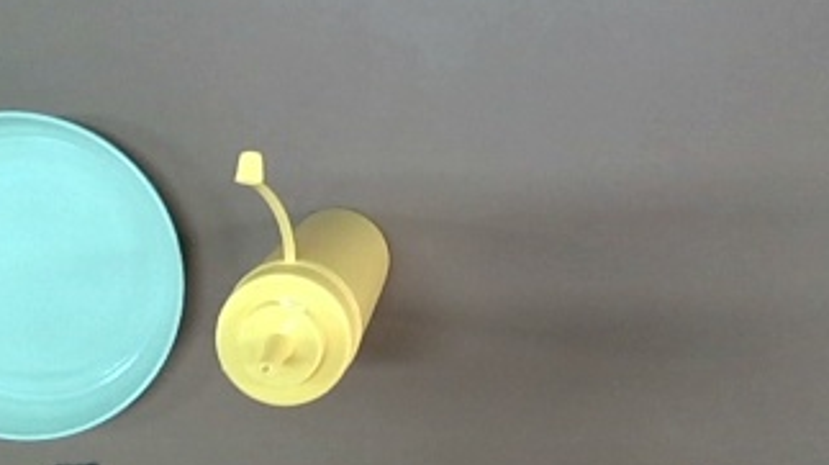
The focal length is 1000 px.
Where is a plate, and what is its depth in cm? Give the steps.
Location: (16, 247)
Opposite edges: (19, 114), (19, 438)
Span in the image = 438 - 114 = 324 px
Real span ≈ 19.6 cm
Depth = focal length · real span / span in the image = 1000 · 19.6 / 324 = 60.5 cm
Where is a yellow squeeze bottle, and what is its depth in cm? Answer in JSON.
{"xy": [296, 317], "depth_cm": 43.4}
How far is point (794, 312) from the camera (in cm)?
60.1
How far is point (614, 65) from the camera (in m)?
0.588
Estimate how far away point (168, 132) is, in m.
0.597
